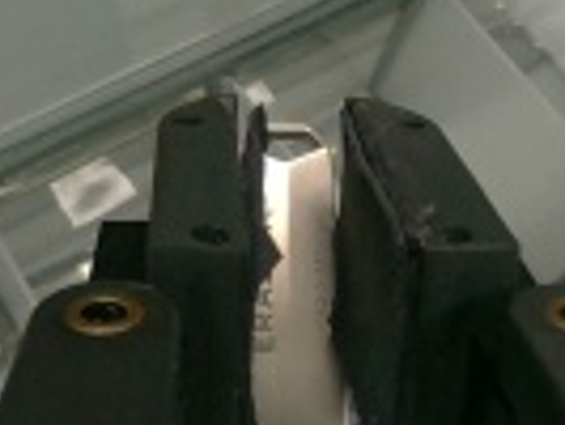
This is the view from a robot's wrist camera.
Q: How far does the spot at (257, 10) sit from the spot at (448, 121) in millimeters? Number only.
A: 54
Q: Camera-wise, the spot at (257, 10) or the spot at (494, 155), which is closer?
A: spot at (494, 155)
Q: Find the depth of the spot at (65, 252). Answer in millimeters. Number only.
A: 185
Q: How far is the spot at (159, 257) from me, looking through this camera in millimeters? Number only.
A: 82
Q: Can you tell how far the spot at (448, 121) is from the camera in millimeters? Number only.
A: 194
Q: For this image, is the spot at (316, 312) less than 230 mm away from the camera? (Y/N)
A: Y
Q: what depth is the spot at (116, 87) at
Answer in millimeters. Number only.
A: 198
